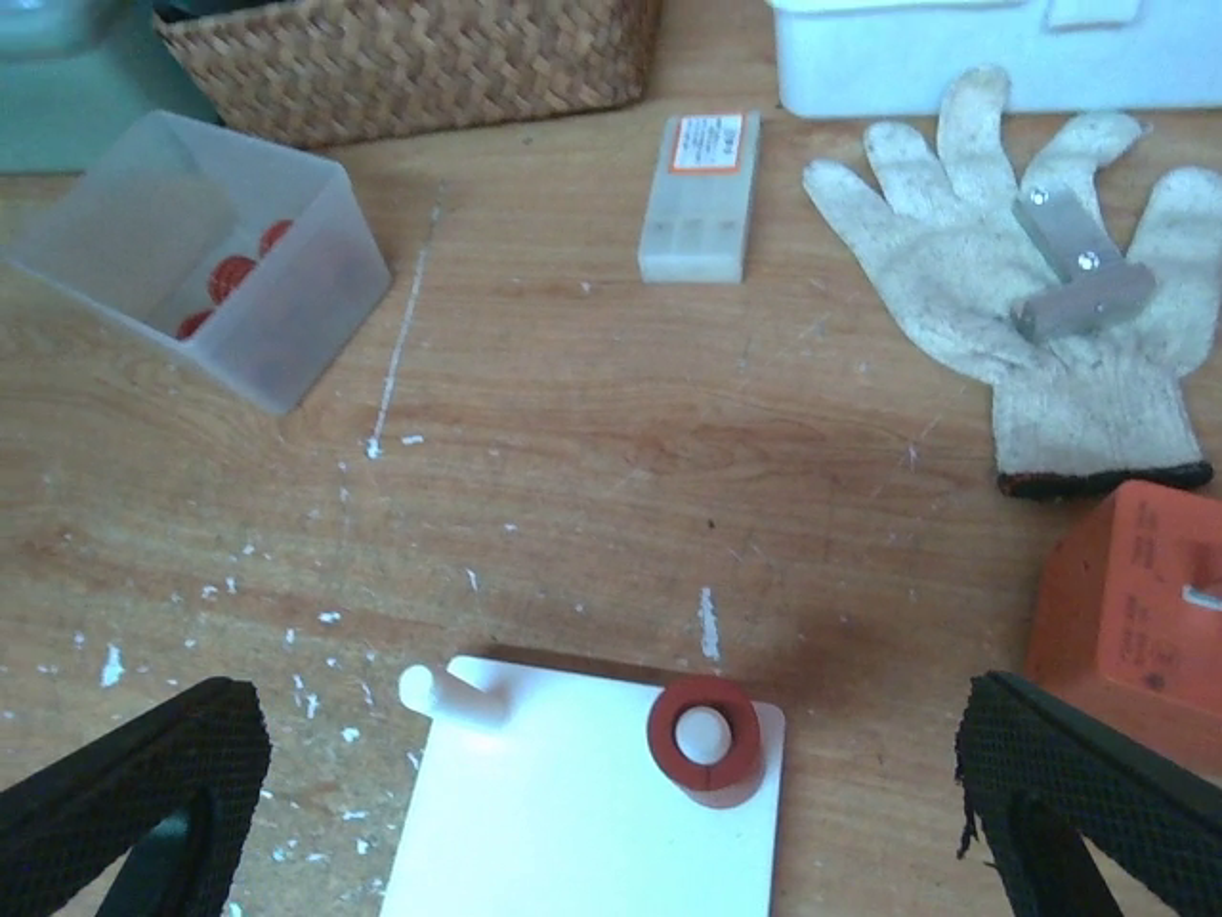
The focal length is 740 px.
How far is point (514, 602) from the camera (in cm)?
29.3
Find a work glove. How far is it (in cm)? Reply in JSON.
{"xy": [993, 325], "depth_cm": 29.6}
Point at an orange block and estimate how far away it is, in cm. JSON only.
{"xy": [1135, 591], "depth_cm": 19.4}
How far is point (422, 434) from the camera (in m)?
0.340
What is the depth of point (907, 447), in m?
0.290
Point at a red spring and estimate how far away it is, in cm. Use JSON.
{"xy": [701, 742], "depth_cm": 18.6}
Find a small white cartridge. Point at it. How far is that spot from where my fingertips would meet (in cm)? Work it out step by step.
Where the fingertips would meet: pixel (611, 710), depth ≈ 9.6 cm
Small white cartridge: pixel (695, 195), depth ≈ 35.1 cm
Ahead = object depth - fingertip depth = 35.1 - 9.6 = 25.5 cm
Right of the fingertips ≈ 4.2 cm
Down from the fingertips ≈ -15.6 cm
Total distance = √(ahead² + right² + down²) = √(25.5² + 4.2² + (-15.6)²) = 30.2 cm
